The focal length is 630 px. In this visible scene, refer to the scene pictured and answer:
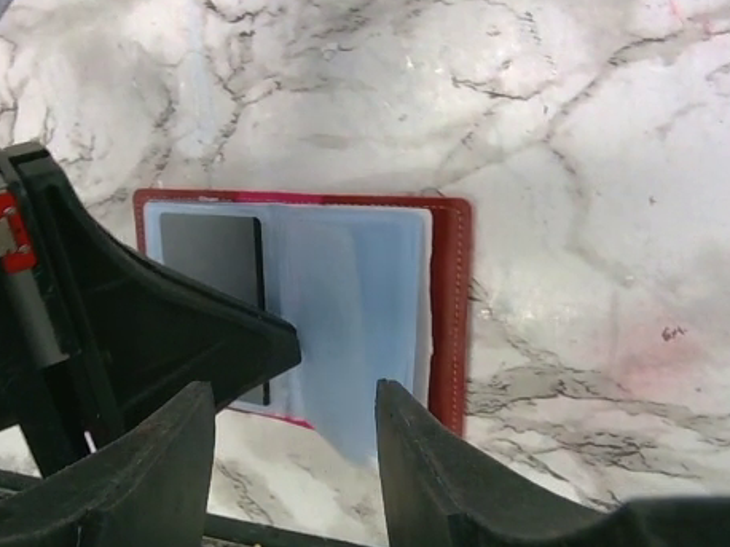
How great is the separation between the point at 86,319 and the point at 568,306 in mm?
159

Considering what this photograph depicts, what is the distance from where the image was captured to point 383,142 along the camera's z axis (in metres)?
0.238

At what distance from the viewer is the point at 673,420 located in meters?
0.218

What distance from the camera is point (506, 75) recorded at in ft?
0.708

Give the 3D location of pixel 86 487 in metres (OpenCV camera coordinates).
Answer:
(-0.038, 0.029, 0.081)

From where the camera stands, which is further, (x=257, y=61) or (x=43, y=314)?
(x=257, y=61)

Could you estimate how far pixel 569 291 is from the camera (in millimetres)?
222

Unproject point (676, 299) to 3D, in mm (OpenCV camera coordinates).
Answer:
(101, 9, 209)

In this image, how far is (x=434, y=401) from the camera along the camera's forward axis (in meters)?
0.249

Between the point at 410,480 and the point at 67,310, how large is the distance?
11.9 cm

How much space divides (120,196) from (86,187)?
23mm

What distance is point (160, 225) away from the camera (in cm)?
27.9

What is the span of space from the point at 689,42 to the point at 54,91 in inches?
10.58

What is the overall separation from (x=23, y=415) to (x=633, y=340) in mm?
193

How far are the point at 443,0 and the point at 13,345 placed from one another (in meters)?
0.173

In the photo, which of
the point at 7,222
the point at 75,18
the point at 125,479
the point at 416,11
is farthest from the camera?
the point at 75,18

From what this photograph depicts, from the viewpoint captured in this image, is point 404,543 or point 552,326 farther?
point 552,326

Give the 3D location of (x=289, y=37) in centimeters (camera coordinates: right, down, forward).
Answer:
(-2.9, -9.0, 24.4)

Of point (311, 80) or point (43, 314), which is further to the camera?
point (311, 80)

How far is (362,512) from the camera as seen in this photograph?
0.920 ft

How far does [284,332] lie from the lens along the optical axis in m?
0.239

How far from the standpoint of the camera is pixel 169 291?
0.197 metres

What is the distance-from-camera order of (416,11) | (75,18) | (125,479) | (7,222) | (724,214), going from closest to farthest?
(125,479) → (7,222) → (724,214) → (416,11) → (75,18)
